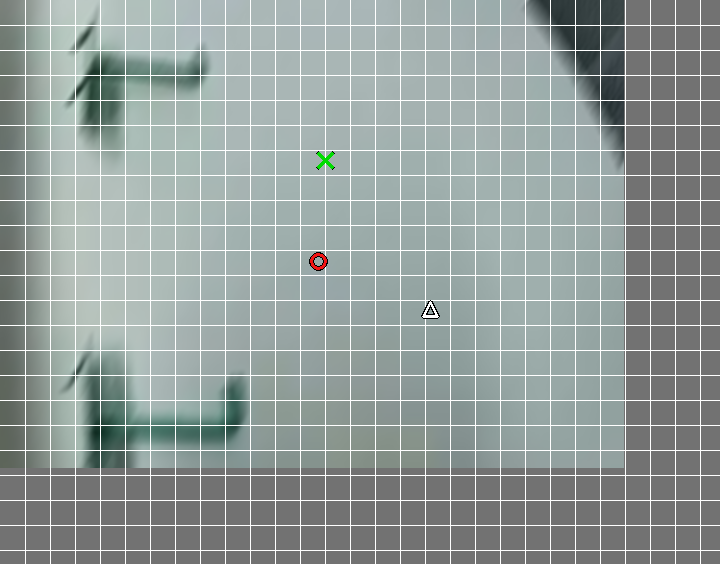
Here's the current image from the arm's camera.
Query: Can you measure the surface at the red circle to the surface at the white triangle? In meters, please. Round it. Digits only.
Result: 0.04
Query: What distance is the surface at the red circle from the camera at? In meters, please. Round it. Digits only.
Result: 0.15
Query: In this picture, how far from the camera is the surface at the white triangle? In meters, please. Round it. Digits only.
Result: 0.15
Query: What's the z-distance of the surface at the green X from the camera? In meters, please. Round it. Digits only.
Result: 0.16
